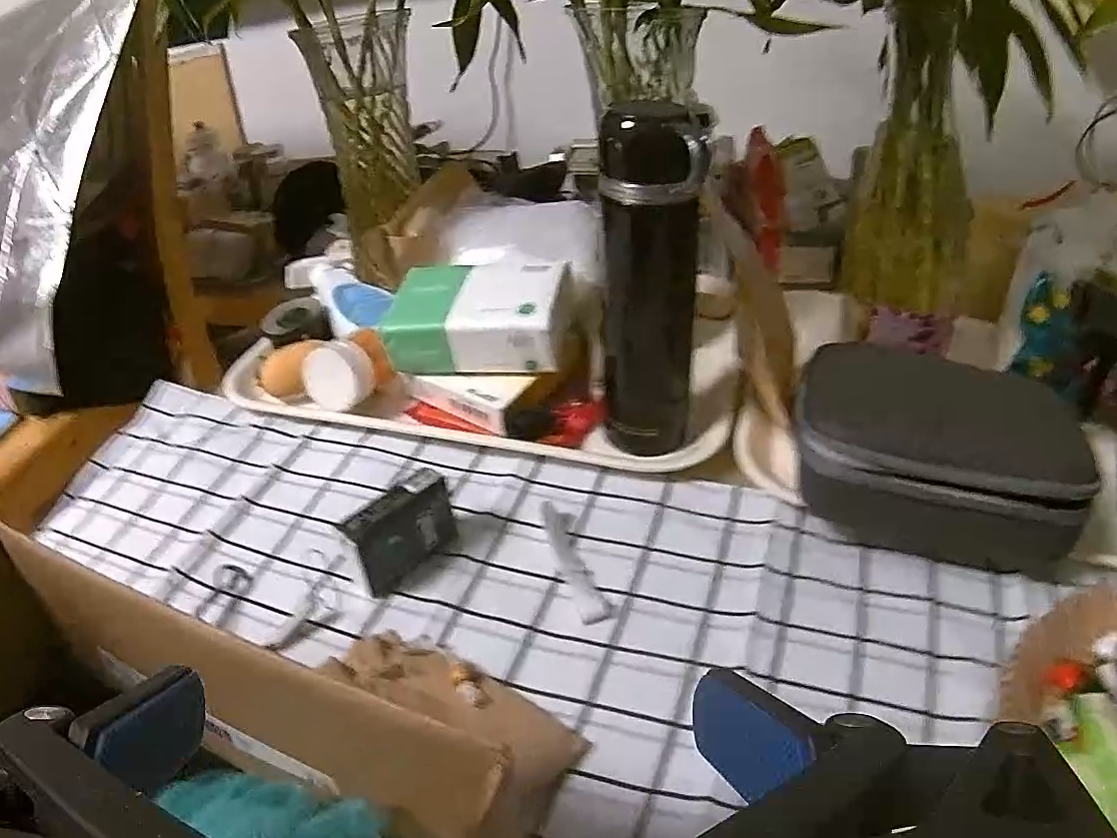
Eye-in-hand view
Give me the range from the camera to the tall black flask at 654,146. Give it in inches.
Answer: It's roughly 15.0 in from the lens.
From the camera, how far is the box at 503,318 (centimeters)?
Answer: The depth is 51.8 cm.
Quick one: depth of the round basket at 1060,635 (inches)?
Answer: Maybe 12.7 in.
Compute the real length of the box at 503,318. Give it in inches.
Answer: That's around 5.5 in.
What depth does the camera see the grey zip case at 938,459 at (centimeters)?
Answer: Its depth is about 36.3 cm.
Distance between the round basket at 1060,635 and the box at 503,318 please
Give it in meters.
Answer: Straight line: 0.422 m.
